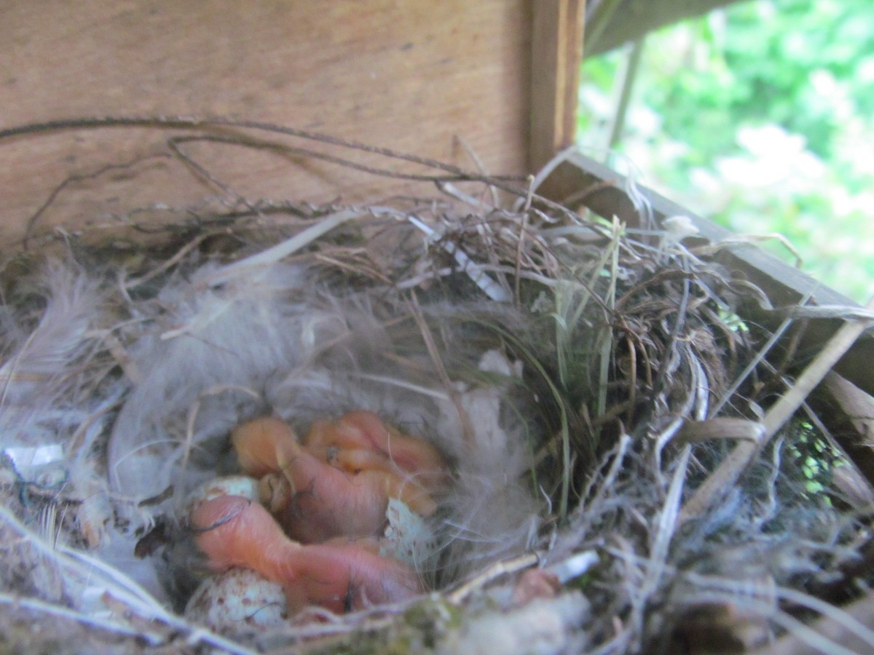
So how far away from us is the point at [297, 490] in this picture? 15.9 cm
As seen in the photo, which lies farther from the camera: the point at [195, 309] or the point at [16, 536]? the point at [195, 309]
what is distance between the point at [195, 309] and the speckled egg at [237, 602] 5.9 cm
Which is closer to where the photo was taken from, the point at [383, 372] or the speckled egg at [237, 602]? the speckled egg at [237, 602]
